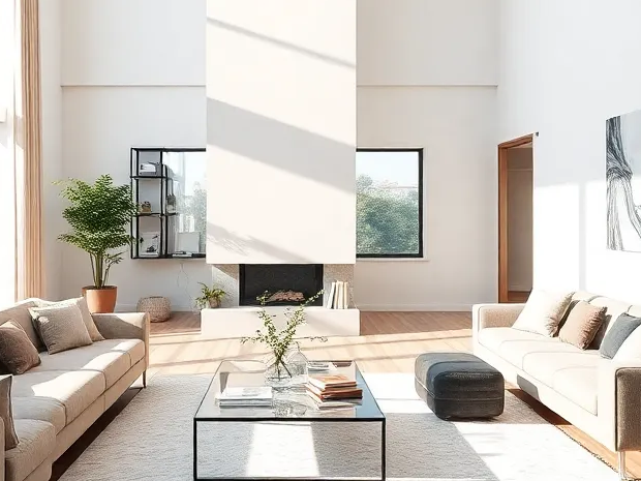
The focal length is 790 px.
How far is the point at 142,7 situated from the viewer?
402 inches

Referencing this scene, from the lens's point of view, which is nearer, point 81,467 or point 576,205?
point 81,467

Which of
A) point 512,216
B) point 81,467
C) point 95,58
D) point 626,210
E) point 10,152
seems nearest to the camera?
point 81,467

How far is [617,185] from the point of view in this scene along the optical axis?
273 inches

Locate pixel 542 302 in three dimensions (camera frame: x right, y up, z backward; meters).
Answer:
(1.79, -0.50, -6.48)

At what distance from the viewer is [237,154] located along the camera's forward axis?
349 inches

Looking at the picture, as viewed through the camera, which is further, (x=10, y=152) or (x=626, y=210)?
(x=10, y=152)

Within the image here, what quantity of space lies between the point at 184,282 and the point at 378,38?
4.15 metres

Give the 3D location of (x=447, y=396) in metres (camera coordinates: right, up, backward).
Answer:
(0.82, -1.02, -5.19)

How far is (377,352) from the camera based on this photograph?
7.80 metres

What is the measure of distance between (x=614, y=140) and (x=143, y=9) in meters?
6.26

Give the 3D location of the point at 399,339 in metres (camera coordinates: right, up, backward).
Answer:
(0.84, -1.06, -8.48)

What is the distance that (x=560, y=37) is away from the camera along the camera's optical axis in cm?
828

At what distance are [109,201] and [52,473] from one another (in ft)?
18.2

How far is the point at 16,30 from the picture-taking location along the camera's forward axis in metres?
8.38

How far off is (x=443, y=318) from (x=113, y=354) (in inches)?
219

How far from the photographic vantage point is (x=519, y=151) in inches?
501

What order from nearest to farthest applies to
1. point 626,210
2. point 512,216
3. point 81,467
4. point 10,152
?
point 81,467, point 626,210, point 10,152, point 512,216

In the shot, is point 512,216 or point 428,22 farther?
point 512,216

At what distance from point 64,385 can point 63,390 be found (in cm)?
12

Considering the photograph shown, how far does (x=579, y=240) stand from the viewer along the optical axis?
7898mm

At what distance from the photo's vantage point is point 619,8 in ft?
22.6

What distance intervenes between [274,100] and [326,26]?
102 centimetres
